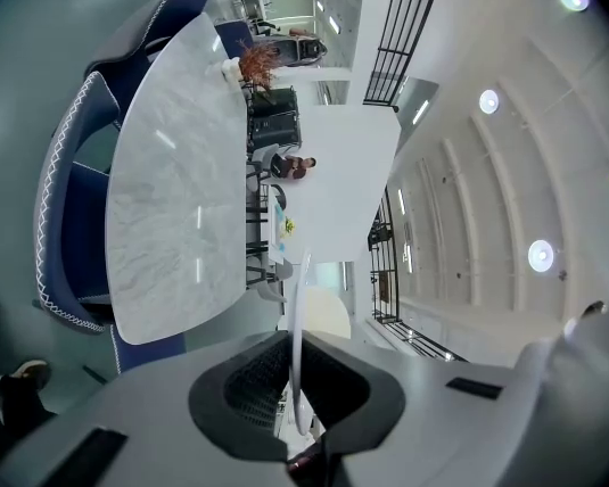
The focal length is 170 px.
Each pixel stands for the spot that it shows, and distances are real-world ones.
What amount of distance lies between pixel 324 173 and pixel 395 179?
5.48 m

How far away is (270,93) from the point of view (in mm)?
2367

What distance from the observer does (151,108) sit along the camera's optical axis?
22.5 cm

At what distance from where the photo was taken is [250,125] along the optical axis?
110.89 inches

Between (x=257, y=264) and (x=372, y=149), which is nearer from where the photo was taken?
(x=257, y=264)

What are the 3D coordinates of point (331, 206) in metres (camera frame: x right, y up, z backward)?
(0.552, 0.742, -3.405)

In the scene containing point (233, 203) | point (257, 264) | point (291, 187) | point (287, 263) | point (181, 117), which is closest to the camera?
point (181, 117)

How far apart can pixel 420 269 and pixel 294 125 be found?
673.2 cm

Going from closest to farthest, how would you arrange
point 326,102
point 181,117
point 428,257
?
point 181,117
point 326,102
point 428,257

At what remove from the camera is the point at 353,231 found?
11.225 ft

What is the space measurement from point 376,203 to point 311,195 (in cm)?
136.9

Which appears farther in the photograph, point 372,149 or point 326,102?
point 326,102

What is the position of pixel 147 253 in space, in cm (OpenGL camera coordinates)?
(-29.5, -1.8, -25.0)

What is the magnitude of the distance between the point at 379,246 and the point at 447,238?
250.6 cm

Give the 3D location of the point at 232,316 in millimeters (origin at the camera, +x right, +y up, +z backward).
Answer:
(-1030, -1075, -2250)

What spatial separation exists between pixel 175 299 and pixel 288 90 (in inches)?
163.98

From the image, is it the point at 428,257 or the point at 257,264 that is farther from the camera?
the point at 428,257

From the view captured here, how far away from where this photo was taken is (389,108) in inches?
144.28

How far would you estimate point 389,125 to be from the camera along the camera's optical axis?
360.9 centimetres

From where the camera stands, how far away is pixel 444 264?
5.10m

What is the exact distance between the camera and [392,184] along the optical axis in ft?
23.36

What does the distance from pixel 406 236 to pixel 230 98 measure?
7.99 metres

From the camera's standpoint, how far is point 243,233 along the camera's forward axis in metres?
0.79
